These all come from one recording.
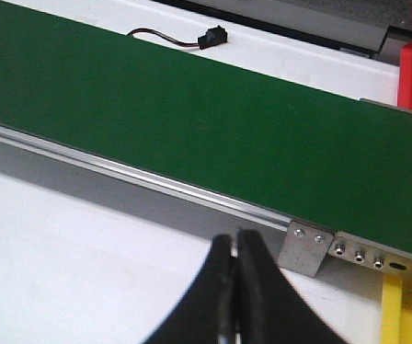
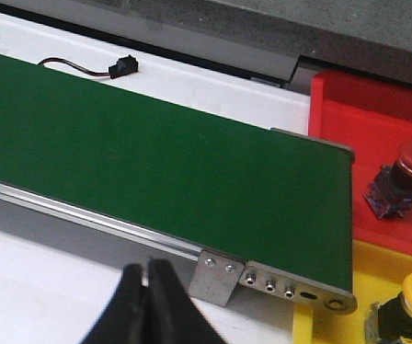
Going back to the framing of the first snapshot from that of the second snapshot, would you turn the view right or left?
Left.
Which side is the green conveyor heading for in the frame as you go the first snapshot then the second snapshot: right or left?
Left.
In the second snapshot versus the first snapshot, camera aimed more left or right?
Right.
